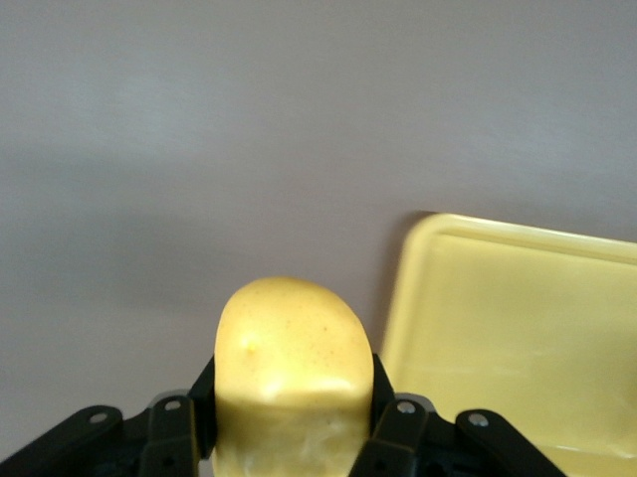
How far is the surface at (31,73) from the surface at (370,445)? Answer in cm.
Roughly 44.5 centimetres.
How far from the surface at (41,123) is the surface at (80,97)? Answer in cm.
Roughly 4.8 centimetres.
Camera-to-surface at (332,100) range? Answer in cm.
Roughly 35.2 centimetres.
